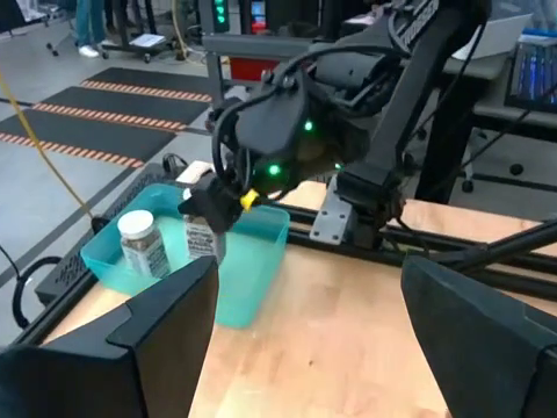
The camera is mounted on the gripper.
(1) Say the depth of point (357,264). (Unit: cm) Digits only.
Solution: 57.7
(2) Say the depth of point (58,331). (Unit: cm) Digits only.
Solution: 48.6
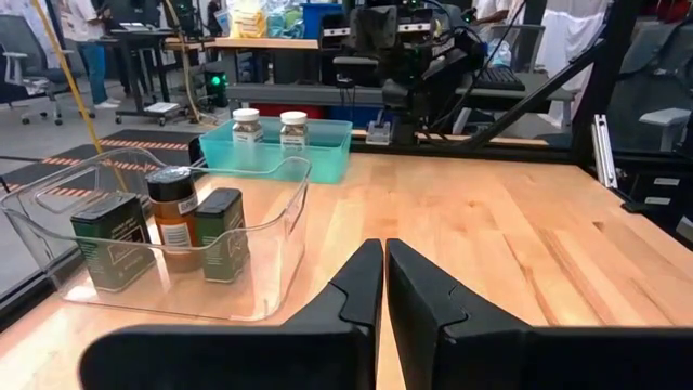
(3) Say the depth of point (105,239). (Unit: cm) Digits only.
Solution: 30.3
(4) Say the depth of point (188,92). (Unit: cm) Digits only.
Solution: 441.9
